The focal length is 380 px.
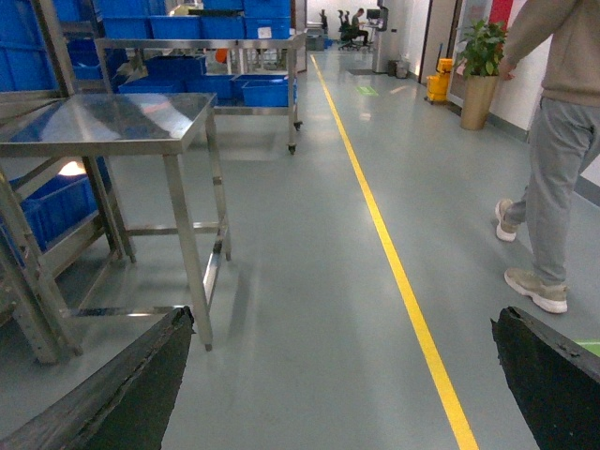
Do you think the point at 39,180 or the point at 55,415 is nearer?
the point at 55,415

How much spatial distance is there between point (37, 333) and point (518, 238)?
7.384ft

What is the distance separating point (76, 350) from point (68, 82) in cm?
100.1

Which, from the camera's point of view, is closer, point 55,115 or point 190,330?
point 190,330

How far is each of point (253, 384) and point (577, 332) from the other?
1.285m

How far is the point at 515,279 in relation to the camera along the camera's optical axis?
1.720 m

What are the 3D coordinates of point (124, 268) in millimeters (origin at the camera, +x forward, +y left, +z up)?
(1812, 877, -168)

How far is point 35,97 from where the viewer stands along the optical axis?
1.306 metres

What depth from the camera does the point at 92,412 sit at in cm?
6.3

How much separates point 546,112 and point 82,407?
170.8cm

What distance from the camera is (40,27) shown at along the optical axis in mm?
1327

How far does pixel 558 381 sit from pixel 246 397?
1.255 m

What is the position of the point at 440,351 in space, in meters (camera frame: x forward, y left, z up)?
(1.381, -0.493, -0.432)

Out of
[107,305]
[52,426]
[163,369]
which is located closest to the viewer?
[52,426]

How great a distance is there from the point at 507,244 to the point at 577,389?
7.259 feet

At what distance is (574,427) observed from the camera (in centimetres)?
7.6

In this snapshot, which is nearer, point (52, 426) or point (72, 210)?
point (52, 426)

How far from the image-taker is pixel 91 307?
1.578 m

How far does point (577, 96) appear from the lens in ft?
4.276

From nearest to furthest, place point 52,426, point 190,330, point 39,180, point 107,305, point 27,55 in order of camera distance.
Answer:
point 52,426 < point 190,330 < point 39,180 < point 27,55 < point 107,305

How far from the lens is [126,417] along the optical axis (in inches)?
2.73

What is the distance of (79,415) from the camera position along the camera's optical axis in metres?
0.062

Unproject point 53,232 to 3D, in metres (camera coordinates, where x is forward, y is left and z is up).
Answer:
(1.496, 1.006, 0.007)
